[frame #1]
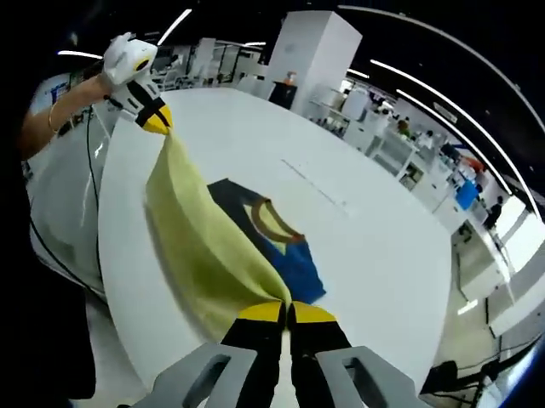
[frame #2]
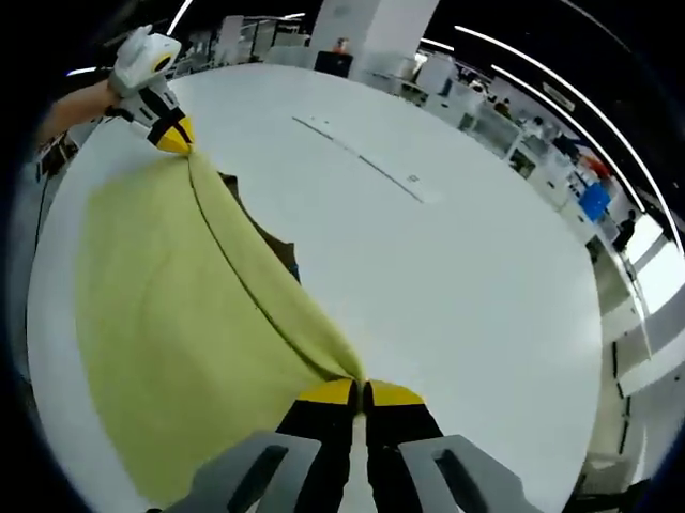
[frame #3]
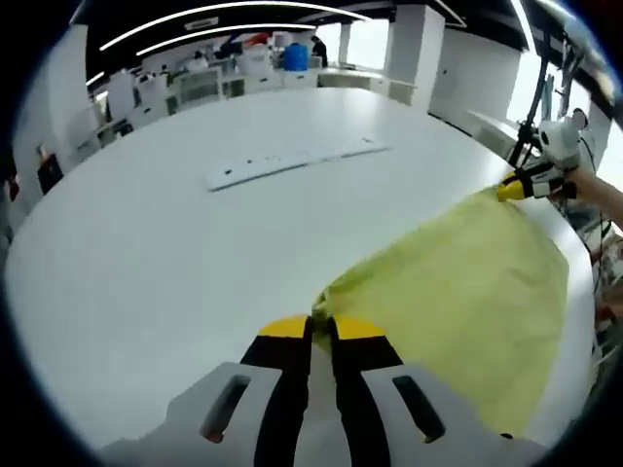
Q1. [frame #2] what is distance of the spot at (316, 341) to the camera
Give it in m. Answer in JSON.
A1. {"answer_m": 0.125}

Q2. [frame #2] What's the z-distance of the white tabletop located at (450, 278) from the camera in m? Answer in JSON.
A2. {"answer_m": 0.198}

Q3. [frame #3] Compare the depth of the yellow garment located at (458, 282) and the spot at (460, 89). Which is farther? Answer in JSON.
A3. {"answer": "spot at (460, 89)"}

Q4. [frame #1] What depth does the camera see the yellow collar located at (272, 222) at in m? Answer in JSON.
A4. {"answer_m": 0.373}

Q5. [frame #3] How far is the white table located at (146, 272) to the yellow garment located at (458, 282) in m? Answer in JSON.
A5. {"answer_m": 0.272}

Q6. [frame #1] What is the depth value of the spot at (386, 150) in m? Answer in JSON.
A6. {"answer_m": 1.856}

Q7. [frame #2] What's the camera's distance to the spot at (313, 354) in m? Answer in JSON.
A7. {"answer_m": 0.122}

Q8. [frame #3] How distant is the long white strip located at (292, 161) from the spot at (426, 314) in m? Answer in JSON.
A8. {"answer_m": 0.233}

